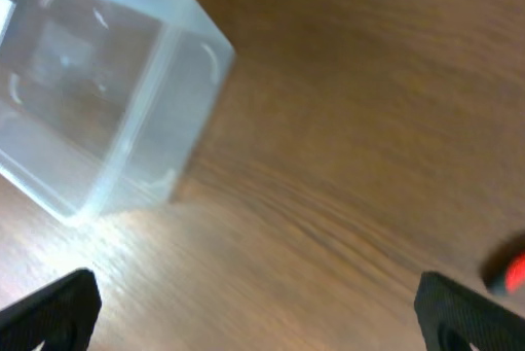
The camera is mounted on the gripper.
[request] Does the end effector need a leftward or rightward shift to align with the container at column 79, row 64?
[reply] Left.
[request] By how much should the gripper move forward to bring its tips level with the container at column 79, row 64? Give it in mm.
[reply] 319 mm.
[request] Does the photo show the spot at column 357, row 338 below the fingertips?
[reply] Yes.
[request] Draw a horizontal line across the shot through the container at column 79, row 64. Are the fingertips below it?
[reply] Yes.
